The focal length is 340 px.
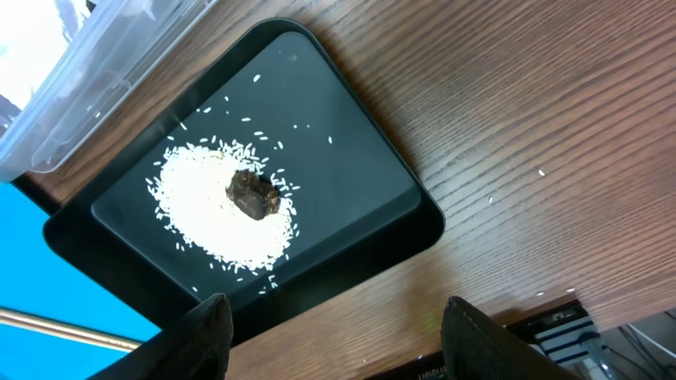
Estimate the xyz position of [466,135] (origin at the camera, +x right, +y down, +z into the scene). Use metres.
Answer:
(0.096, -0.039, 0.250)

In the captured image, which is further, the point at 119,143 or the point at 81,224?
the point at 81,224

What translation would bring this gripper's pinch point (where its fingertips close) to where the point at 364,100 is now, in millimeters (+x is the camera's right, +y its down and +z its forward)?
(21, -97, 147)

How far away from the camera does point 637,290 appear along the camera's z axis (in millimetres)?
313

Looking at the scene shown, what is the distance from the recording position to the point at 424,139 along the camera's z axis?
254 mm

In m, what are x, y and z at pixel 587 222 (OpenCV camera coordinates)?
(0.209, 0.028, 0.280)

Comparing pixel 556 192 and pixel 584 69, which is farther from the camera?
pixel 556 192

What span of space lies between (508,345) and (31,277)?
44.6cm

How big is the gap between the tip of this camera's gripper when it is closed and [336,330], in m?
0.292

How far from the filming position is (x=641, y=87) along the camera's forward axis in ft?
0.747

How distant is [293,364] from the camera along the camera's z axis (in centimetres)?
39.6

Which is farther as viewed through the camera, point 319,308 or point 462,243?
point 319,308

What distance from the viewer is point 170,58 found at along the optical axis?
236 mm

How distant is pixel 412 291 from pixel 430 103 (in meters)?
0.182

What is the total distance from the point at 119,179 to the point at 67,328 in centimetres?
22.3

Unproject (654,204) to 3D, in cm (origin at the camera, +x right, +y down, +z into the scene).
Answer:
(25.3, 1.2, 26.9)

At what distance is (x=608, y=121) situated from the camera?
24.0cm

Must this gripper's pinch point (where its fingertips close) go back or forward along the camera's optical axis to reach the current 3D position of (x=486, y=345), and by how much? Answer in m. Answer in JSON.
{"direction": "back", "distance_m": 0.026}

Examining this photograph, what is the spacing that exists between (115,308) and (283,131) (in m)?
0.281

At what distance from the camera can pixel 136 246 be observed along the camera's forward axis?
0.318 metres

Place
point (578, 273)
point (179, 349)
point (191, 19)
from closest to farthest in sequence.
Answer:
point (179, 349) < point (191, 19) < point (578, 273)

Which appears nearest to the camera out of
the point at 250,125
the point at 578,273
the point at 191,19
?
the point at 191,19

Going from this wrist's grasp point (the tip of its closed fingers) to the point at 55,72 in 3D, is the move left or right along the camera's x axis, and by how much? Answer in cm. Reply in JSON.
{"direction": "left", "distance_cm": 11.5}

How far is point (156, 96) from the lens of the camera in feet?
0.819

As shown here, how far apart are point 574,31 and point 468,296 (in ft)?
0.766

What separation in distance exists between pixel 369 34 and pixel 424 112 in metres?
0.066

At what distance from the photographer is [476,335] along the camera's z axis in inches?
2.87
